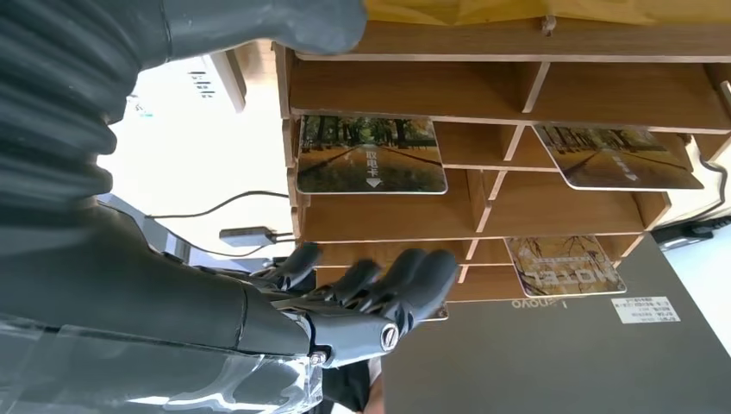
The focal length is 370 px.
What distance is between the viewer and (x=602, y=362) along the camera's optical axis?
1.169ft

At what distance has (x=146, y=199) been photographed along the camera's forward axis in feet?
1.308

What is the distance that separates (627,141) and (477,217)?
7.5cm

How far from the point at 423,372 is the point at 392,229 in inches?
8.40

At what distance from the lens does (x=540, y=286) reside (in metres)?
0.187

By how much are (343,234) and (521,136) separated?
102 mm

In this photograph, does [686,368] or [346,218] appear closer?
[346,218]

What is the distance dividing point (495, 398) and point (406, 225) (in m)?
0.233

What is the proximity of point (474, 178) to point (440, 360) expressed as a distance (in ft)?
0.748

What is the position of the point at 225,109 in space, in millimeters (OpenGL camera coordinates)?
(-85, 62, -227)

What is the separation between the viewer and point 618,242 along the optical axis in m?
0.225

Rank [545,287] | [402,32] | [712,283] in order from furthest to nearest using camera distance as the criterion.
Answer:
[712,283], [545,287], [402,32]

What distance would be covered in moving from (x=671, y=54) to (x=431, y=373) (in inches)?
12.27

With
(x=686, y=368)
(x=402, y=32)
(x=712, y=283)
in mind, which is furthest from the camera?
(x=712, y=283)

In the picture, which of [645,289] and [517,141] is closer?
[517,141]

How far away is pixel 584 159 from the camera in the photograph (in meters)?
0.142

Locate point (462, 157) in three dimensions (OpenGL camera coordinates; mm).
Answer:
(45, 25, -170)

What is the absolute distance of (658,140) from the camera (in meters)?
0.162

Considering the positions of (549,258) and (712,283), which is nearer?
(549,258)

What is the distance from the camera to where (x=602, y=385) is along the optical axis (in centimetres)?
34.2

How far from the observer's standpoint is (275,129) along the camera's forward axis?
0.969ft

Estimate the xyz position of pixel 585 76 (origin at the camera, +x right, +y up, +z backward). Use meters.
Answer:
(0.100, 0.061, -0.167)

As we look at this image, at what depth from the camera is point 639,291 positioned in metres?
0.406
